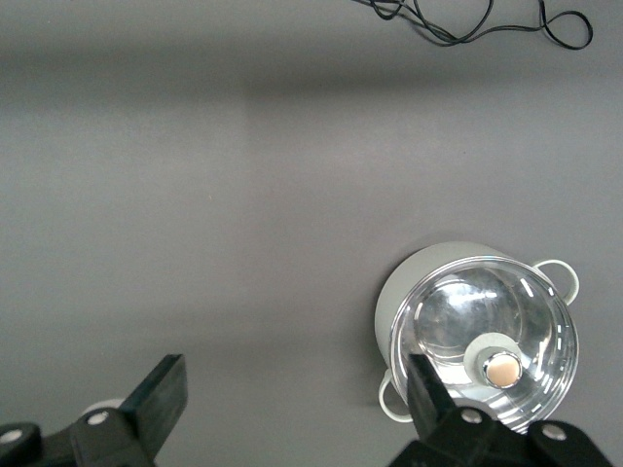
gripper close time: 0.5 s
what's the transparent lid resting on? On the white pot
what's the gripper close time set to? The gripper close time is 0.5 s.
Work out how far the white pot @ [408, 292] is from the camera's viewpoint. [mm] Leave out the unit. 490
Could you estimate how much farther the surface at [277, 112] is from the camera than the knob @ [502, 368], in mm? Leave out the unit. 160
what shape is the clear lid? Round, slightly domed
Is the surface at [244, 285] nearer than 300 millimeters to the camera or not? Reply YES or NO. NO
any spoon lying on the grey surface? No, no spoon there
